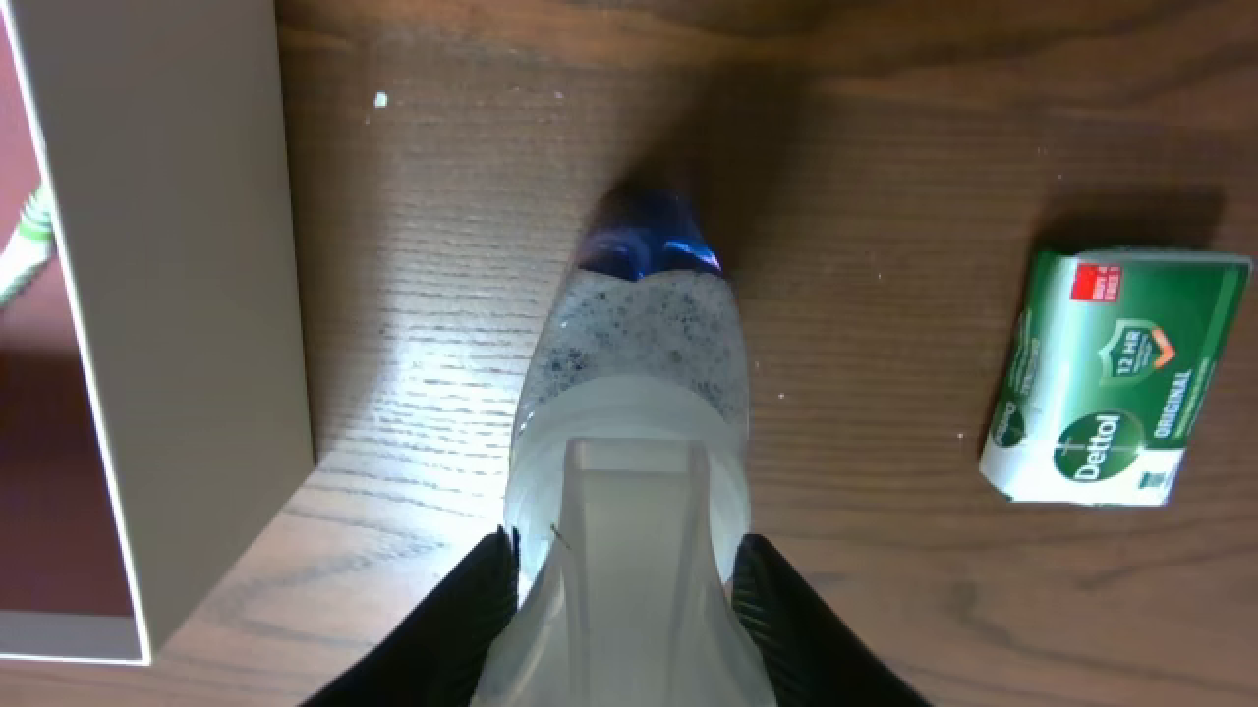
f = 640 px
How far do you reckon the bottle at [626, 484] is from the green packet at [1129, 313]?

185 millimetres

